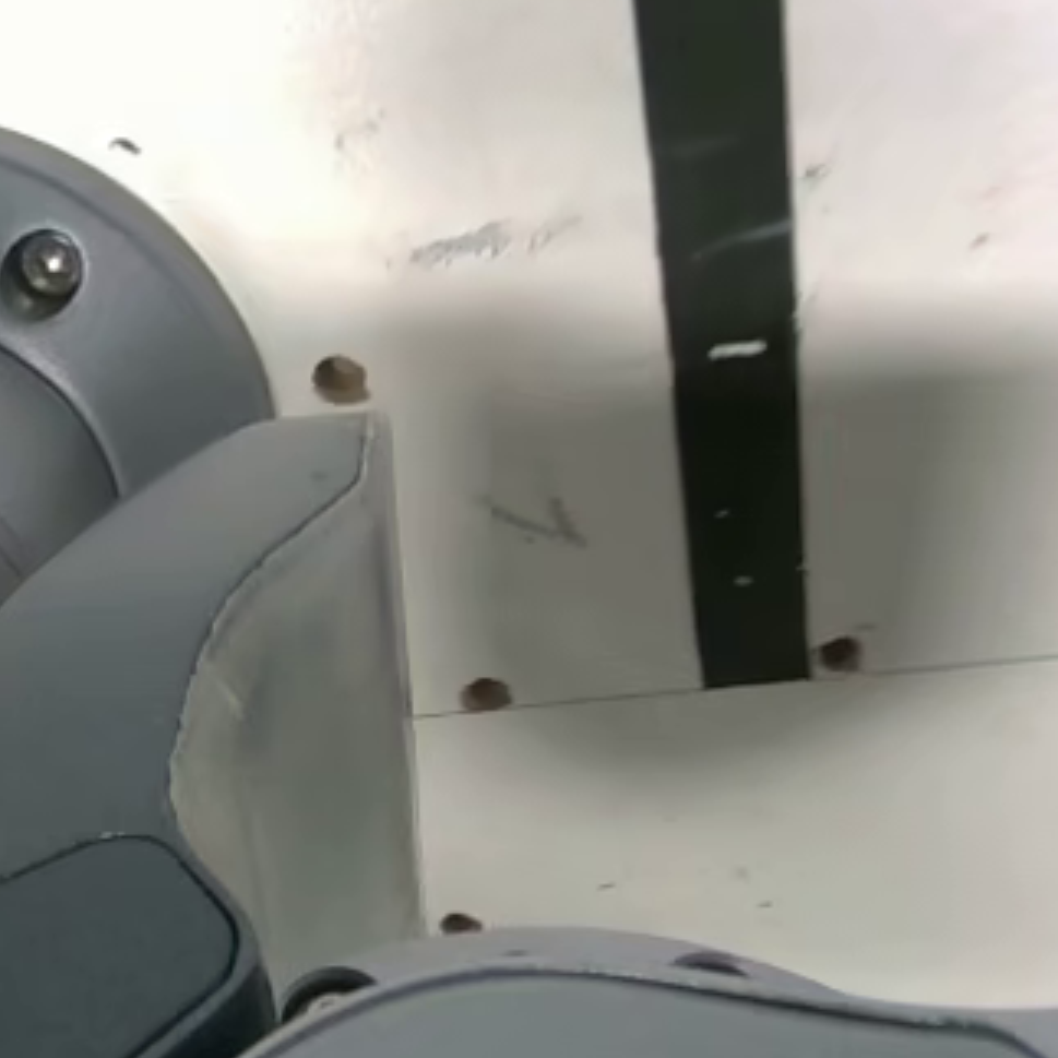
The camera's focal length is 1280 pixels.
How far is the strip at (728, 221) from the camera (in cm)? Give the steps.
Real span: about 2.0 cm
Edge pixels: (656, 226), (793, 217)
Span in the image = sqrt((793 - 656)^2 + (226 - 217)^2) = 137 px
Distance = focal length * real span / span in the image = 1280 * 2.0 / 137 = 18.7 cm
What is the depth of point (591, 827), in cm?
25.9
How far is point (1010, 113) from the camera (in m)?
0.18
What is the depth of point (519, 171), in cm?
18.6
